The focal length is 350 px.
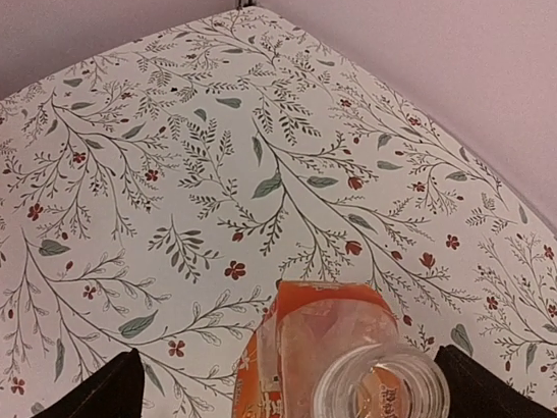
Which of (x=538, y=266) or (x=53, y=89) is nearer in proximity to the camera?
(x=538, y=266)

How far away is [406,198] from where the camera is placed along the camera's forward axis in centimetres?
34.1

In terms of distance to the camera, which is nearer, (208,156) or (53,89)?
(208,156)

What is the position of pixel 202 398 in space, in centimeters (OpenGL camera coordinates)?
(-5.5, -13.5, -22.0)

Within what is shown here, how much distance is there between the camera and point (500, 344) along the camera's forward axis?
0.26m

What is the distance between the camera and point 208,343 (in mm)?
243

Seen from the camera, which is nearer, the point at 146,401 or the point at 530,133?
the point at 146,401

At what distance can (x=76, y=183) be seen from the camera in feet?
1.00

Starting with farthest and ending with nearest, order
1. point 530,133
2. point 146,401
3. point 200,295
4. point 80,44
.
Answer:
point 80,44 → point 530,133 → point 200,295 → point 146,401

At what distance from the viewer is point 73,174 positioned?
0.31 metres

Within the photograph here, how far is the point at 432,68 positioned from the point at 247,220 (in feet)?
1.04

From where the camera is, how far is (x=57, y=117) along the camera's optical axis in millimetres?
353

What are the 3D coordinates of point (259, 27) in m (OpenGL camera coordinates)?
(-0.032, 0.294, -0.509)

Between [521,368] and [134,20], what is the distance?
2.288ft

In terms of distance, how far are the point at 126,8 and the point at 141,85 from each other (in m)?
0.19

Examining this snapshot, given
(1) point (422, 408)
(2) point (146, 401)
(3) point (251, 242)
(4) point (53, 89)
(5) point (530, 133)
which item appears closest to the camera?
(1) point (422, 408)

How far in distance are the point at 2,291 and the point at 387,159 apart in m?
0.41

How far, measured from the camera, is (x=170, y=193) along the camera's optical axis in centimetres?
31.4

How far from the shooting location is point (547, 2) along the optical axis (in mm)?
242

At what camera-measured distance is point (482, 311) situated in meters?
0.28

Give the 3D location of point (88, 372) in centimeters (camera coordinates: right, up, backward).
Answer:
(-14.3, -12.4, -21.5)

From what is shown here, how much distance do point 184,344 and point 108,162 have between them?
0.20 m

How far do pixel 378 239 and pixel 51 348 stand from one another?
0.976ft
